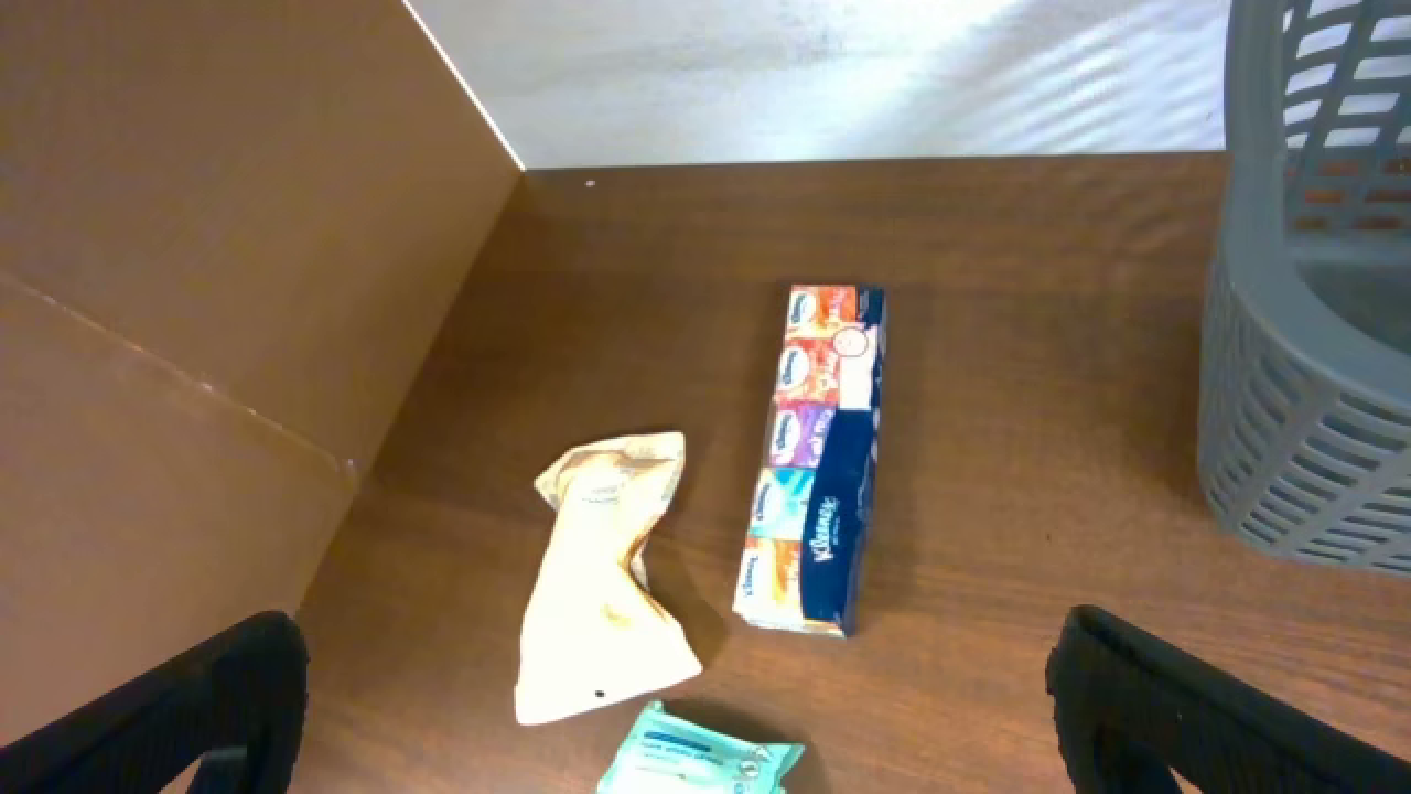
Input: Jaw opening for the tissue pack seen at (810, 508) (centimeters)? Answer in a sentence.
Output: The estimated width of the tissue pack seen at (810, 508) is 7.7 centimeters.
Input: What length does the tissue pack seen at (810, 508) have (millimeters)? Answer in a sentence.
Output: The actual length of the tissue pack seen at (810, 508) is close to 266 millimeters.
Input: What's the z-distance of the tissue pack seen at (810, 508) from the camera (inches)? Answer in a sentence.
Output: The depth of the tissue pack seen at (810, 508) is 19.4 inches.
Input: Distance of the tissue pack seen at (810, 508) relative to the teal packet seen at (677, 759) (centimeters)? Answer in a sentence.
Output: The teal packet seen at (677, 759) and the tissue pack seen at (810, 508) are 18.4 centimeters apart.
